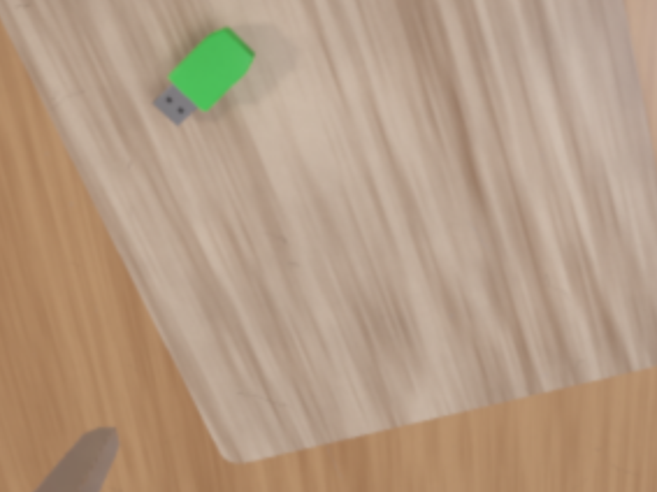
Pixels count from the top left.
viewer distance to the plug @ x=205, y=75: 25.7 centimetres
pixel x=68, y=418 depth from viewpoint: 34.9 centimetres
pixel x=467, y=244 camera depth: 28.6 centimetres
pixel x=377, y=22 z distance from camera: 24.8 centimetres
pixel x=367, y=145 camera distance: 27.1 centimetres
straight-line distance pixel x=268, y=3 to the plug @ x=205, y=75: 3.3 centimetres
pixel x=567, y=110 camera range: 25.5 centimetres
